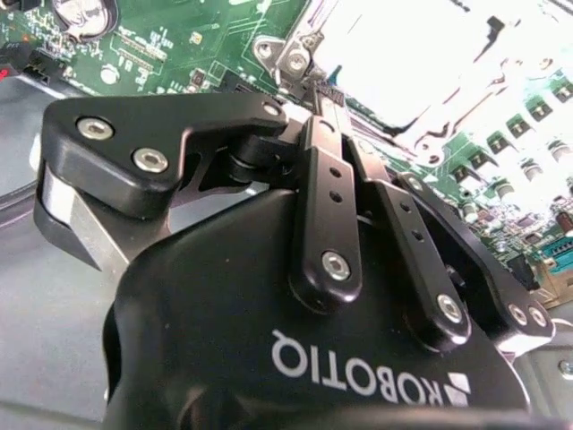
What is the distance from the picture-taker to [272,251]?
67 mm

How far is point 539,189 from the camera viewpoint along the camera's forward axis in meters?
0.180

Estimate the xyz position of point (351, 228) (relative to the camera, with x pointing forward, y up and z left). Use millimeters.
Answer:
(75, -3, -14)

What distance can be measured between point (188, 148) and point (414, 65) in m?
0.097

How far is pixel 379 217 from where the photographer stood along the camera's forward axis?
0.295 ft

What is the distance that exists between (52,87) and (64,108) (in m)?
0.111

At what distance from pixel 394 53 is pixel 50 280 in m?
0.142

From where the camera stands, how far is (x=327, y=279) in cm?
6.1

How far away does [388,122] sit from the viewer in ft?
0.503

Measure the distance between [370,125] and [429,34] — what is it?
4.2 centimetres

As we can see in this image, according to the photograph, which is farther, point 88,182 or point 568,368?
point 568,368

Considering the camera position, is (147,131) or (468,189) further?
(468,189)

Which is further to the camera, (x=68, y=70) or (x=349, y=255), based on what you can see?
(x=68, y=70)

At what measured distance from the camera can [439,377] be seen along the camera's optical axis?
6.2 cm

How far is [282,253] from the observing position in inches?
2.67

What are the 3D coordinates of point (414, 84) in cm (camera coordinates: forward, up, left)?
(14.0, 5.1, -5.1)

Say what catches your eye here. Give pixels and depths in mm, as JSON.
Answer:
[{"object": "cpu cover", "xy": [296, 59], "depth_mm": 138}]

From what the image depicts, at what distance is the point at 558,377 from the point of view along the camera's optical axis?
0.564 ft
